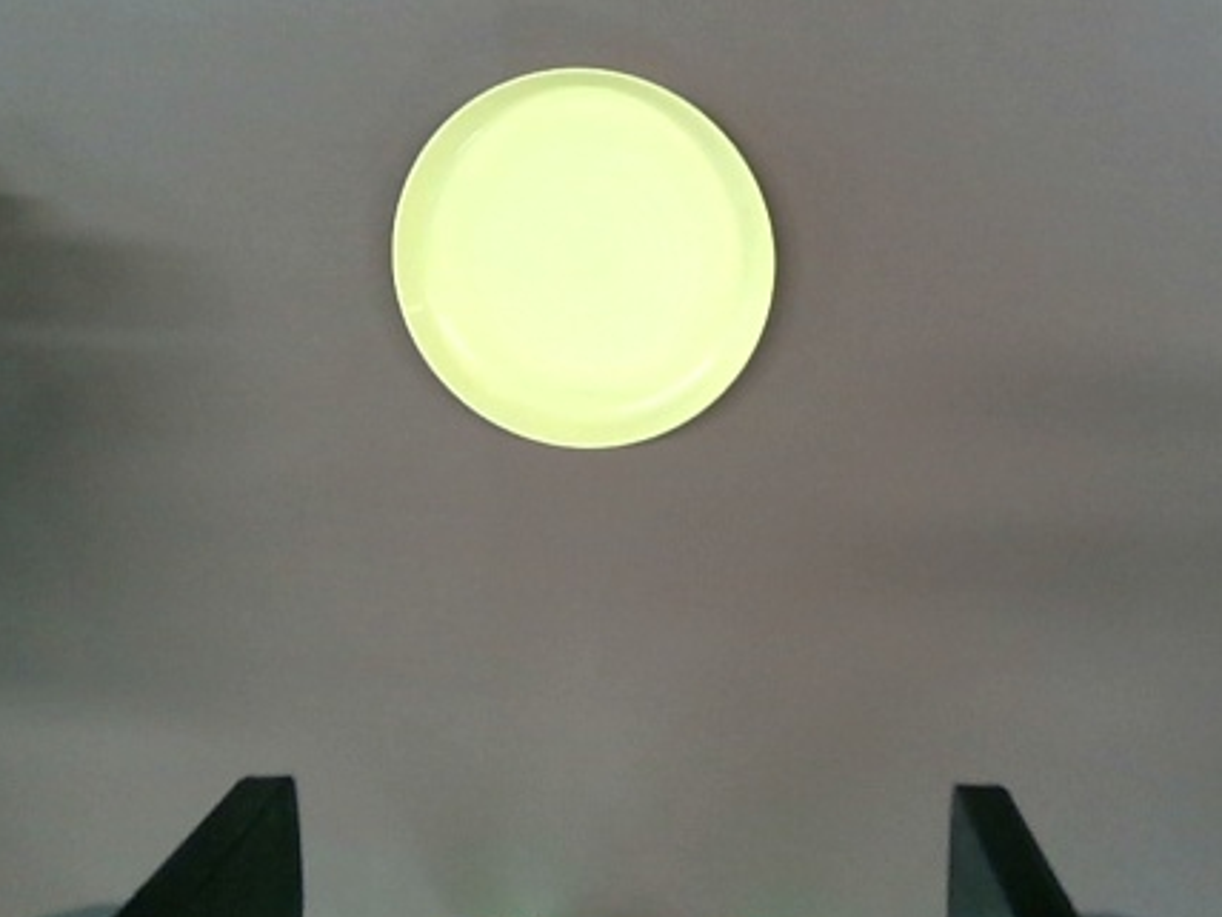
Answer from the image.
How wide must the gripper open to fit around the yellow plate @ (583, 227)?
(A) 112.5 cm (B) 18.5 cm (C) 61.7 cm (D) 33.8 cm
(B)
